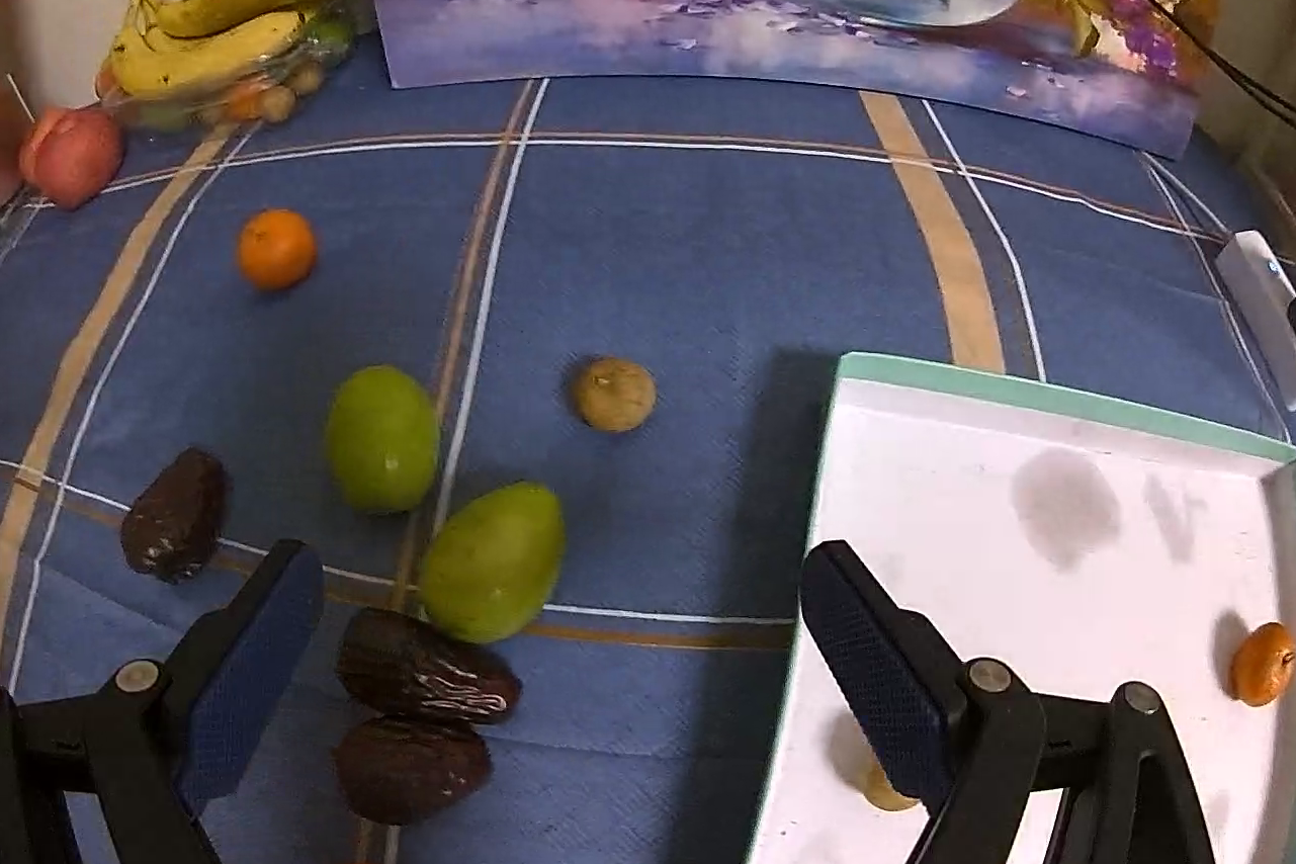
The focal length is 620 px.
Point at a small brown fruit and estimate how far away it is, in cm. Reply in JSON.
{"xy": [613, 394], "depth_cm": 20.4}
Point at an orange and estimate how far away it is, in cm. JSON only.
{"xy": [276, 252], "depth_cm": 25.7}
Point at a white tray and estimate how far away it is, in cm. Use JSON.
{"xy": [1080, 539], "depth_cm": 16.5}
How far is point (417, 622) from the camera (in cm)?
16.7
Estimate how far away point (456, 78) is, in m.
0.352
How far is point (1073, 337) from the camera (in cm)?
20.6
